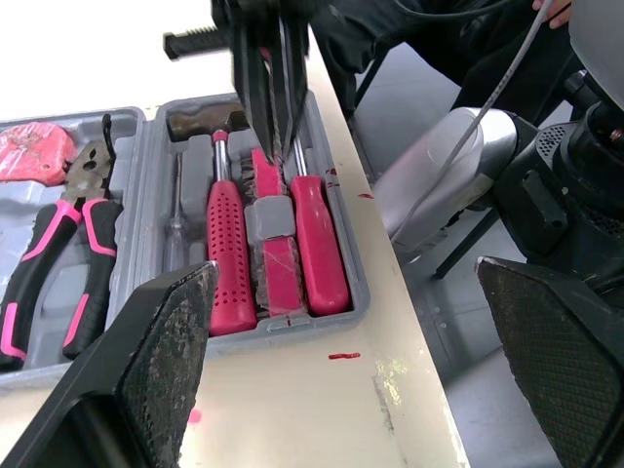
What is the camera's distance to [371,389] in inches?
7.56

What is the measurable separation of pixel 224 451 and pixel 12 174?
0.22m

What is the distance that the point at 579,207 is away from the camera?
0.29 m

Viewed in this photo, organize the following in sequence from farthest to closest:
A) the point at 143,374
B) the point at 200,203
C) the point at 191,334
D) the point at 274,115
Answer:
1. the point at 200,203
2. the point at 274,115
3. the point at 191,334
4. the point at 143,374

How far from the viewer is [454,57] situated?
34.50 inches

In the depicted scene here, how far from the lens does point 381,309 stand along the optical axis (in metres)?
0.21

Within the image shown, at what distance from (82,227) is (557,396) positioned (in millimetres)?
245

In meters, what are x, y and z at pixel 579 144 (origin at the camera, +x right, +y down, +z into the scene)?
(0.200, -0.070, 0.286)

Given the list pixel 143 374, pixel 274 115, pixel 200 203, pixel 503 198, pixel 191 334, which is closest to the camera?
pixel 143 374

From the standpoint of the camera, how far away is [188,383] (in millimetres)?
79

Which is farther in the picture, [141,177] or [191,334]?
[141,177]

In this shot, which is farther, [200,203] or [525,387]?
[200,203]

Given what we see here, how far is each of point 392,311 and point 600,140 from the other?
20.6cm

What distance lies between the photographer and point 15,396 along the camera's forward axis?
18.8 centimetres

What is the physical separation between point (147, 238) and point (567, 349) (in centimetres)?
19.9

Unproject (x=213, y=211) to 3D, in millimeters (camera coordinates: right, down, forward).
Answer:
(-59, -15, 225)

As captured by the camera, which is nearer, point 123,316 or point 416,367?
point 123,316

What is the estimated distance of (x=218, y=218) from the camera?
0.22m

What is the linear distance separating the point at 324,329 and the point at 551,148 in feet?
0.87

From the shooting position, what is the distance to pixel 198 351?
0.09m

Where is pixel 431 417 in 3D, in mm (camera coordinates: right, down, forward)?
(56, 86, 182)

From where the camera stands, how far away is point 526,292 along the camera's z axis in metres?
0.08

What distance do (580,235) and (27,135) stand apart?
0.41 meters
